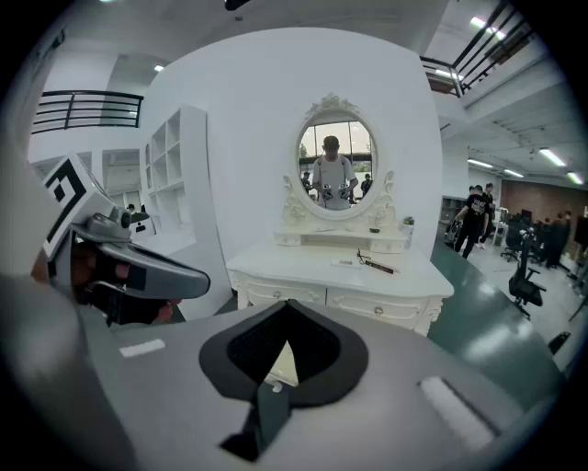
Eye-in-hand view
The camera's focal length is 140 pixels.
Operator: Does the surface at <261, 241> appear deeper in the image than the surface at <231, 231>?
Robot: no
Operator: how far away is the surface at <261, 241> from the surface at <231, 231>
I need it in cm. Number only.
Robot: 41.2
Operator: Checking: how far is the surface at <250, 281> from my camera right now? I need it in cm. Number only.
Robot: 59.1
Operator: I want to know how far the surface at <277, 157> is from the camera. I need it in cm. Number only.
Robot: 81.7
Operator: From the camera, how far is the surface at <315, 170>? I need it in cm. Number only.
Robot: 77.0
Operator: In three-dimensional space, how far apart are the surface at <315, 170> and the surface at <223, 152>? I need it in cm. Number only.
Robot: 76.4
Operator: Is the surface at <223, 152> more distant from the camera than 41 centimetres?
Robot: yes
